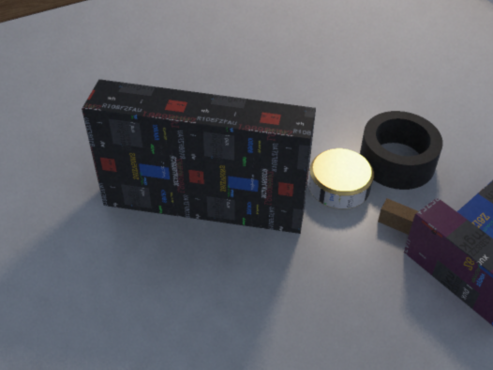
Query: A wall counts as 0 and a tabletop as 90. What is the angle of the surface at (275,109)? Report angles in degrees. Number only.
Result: 90
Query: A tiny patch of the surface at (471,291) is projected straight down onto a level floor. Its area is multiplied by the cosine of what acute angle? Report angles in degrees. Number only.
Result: 90
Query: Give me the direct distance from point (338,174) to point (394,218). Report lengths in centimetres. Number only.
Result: 9
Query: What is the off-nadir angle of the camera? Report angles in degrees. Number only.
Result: 42
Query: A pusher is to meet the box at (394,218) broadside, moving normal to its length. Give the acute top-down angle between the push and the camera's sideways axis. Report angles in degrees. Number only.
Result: 60
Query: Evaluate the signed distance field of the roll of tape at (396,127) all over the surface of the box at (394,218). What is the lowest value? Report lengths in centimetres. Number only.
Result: 4
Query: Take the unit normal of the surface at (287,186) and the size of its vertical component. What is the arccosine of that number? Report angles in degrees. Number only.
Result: 90
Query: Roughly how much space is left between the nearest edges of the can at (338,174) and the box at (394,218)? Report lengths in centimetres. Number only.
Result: 3
